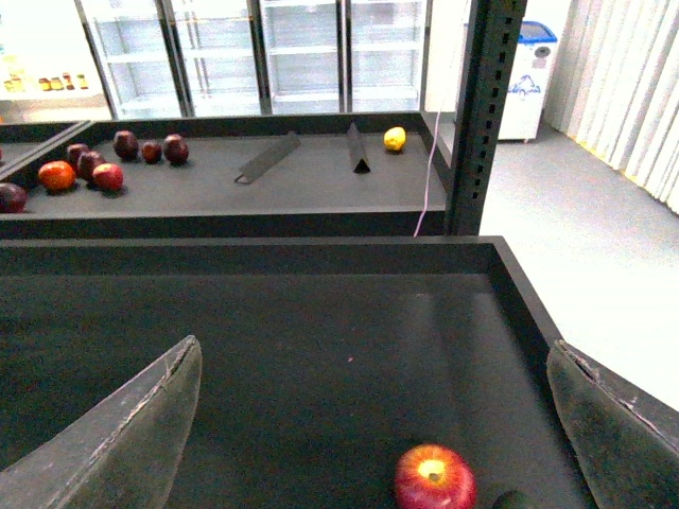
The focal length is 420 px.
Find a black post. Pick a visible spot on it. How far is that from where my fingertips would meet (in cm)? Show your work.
Where the fingertips would meet: pixel (372, 354), depth ~ 10.0 cm
Black post: pixel (495, 20), depth ~ 59.2 cm
Forward = object depth - fingertip depth = 59.2 - 10.0 = 49.2 cm
Right of the fingertips ~ 21.3 cm
Down from the fingertips ~ -36.1 cm
Total distance = sqrt(forward**2 + right**2 + down**2) = sqrt(49.2**2 + 21.3**2 + (-36.1)**2) = 64.6 cm
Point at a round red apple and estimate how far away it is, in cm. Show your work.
Position in the image: (435, 477)
Opposite edges: (396, 476), (473, 476)
Size in the image = 473 - 396 = 77 px
True size ~ 7.7 cm
Depth = focal length * true size / size in the image = 420 * 7.7 / 77 = 42.0 cm
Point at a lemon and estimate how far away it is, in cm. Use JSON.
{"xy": [395, 137], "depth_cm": 132.2}
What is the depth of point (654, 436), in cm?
7.0
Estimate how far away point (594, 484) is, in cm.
8.5
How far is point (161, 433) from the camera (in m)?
0.081
